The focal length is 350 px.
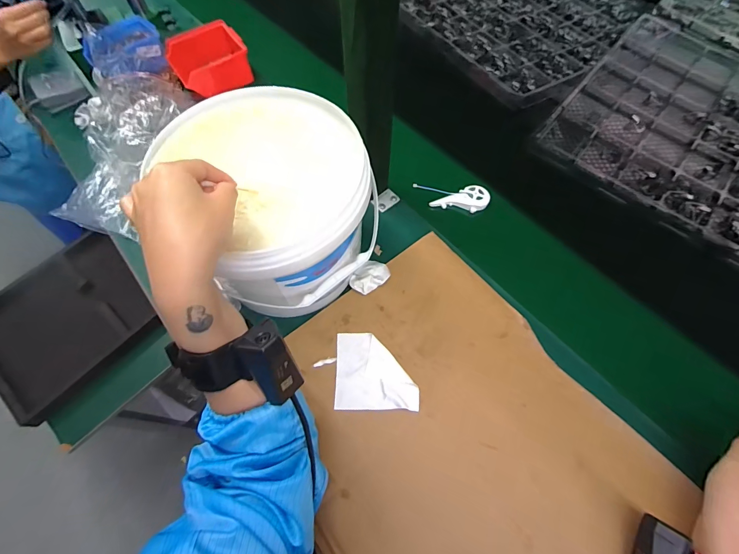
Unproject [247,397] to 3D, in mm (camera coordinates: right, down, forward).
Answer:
(-101, 99, 288)

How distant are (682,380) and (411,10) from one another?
34.91 inches

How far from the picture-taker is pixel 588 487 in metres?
0.382

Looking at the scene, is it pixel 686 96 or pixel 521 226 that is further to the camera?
pixel 686 96

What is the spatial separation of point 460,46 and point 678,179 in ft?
1.583

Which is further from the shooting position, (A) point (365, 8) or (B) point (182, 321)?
(A) point (365, 8)

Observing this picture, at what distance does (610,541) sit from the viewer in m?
0.360

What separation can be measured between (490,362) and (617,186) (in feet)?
1.243

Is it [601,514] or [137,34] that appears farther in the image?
[137,34]

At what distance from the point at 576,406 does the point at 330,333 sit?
312 mm

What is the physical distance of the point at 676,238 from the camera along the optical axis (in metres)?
0.528

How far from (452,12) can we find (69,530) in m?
1.790

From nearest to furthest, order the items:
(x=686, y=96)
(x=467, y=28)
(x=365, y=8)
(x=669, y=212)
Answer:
(x=365, y=8) → (x=669, y=212) → (x=686, y=96) → (x=467, y=28)

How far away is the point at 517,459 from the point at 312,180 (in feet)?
1.261

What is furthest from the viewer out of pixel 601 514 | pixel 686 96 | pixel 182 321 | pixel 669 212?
pixel 686 96

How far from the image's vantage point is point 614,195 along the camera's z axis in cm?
54.9

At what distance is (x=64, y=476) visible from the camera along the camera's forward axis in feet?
3.574

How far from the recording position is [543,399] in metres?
0.419

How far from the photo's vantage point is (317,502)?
33.4 cm

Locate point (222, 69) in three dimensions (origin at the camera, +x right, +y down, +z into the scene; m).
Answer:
(-0.276, -0.390, 0.655)

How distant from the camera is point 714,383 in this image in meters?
0.438

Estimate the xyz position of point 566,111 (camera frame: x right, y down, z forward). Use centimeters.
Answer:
(35.2, -29.5, 62.2)

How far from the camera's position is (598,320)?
0.512 m
